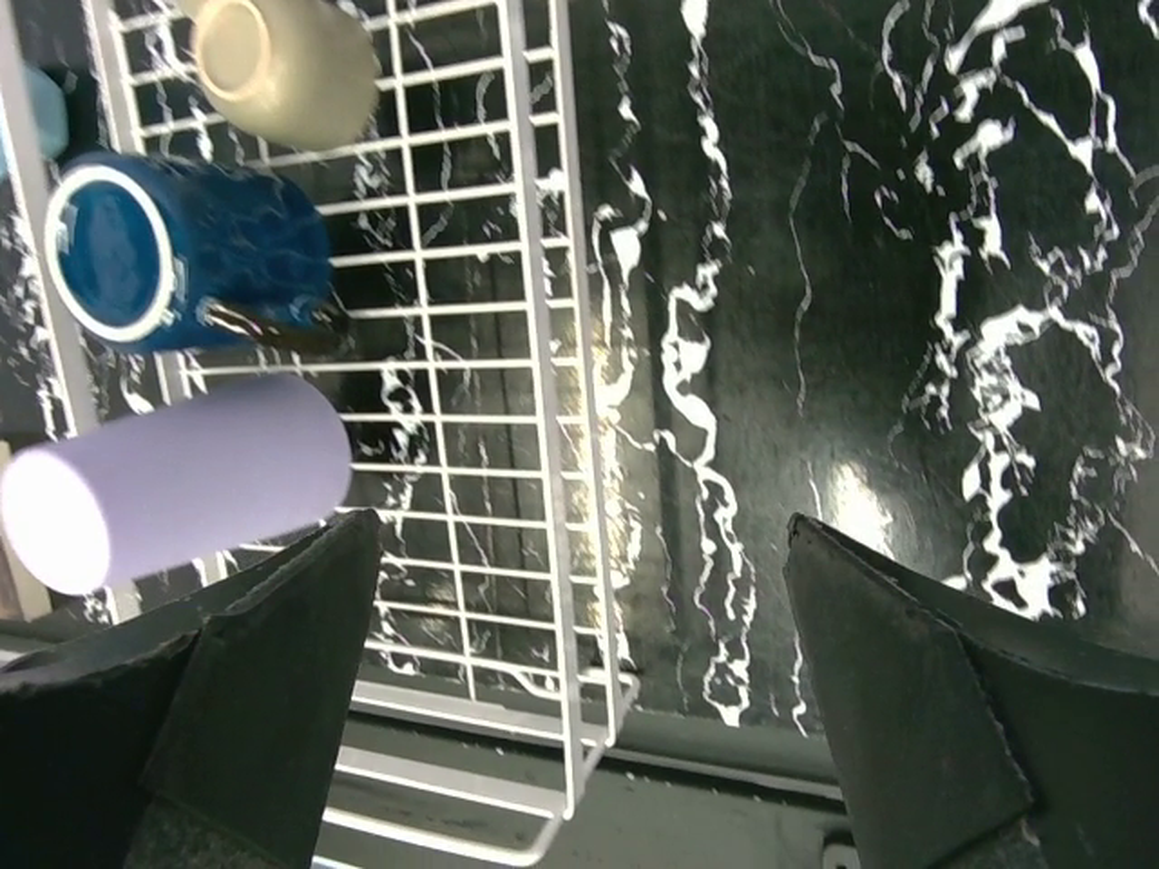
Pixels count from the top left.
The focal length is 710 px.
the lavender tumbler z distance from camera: 0.294 metres
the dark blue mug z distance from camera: 0.283 metres
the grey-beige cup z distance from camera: 0.285 metres
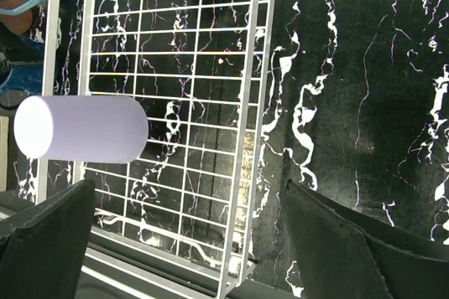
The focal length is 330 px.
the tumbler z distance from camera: 0.324 metres
